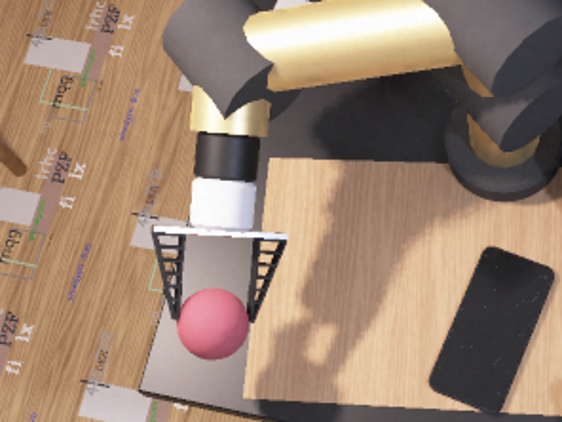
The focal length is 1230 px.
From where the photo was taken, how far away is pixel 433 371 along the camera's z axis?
47.51 inches

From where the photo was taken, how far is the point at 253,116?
1110mm

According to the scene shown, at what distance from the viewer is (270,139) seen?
4.378 ft

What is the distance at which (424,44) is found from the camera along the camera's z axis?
101.1 cm

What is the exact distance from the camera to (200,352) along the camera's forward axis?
112.8 cm

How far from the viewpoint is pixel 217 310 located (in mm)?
1119

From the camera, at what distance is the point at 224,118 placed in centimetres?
110.1

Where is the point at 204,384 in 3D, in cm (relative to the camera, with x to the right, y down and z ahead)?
(-7.7, 17.6, 125.3)

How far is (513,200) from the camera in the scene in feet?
4.117

